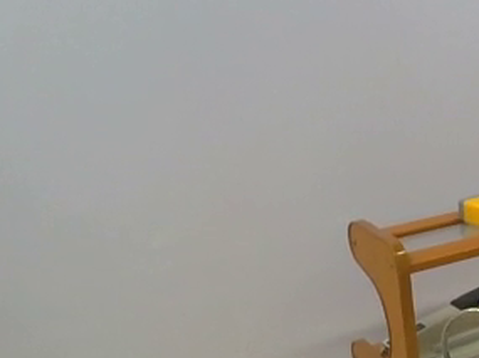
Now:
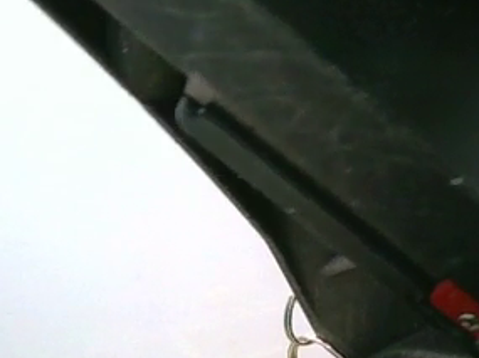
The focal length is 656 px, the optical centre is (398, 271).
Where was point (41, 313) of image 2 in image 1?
out of view
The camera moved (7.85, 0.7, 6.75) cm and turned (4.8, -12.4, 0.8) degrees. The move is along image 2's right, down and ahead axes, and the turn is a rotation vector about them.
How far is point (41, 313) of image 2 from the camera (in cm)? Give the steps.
Same point in image 1: out of view, so can't triangulate
Depth by eye ~ 57.3 cm
